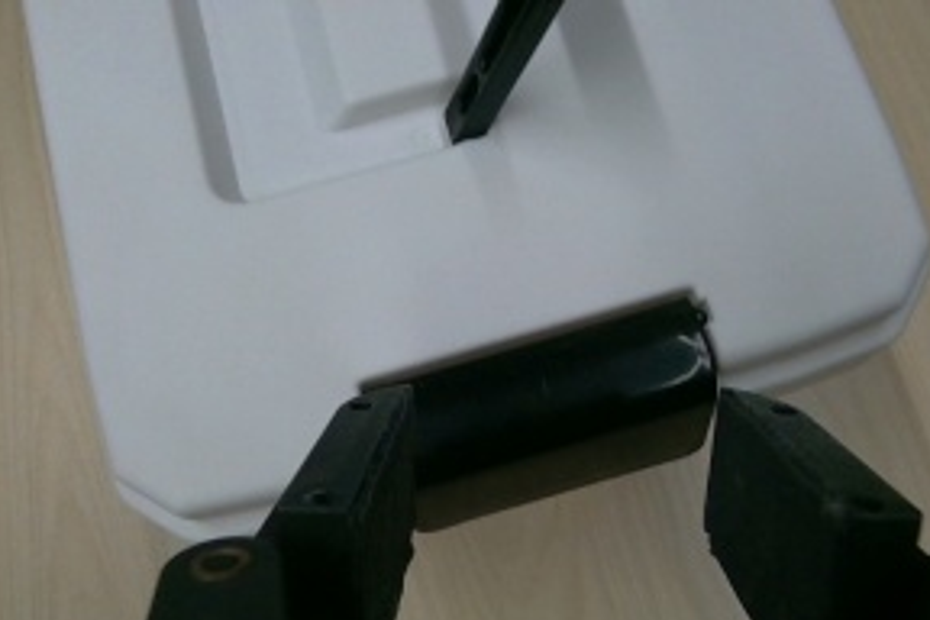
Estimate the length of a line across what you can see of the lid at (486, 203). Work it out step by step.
True span: about 17.1 cm
Edges: (71, 278), (885, 132)
Span in the image = sqrt((885 - 71)^2 + (278 - 132)^2) = 827 px
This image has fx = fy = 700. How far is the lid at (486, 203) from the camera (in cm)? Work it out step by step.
Distance from the camera = focal length * true span / span in the image = 700 * 17.1 / 827 = 14.5 cm
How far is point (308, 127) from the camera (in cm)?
15.3
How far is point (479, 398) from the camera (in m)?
0.13
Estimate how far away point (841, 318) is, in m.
0.14
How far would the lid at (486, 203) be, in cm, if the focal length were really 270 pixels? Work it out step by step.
Distance from the camera = focal length * true span / span in the image = 270 * 17.1 / 827 = 5.6 cm
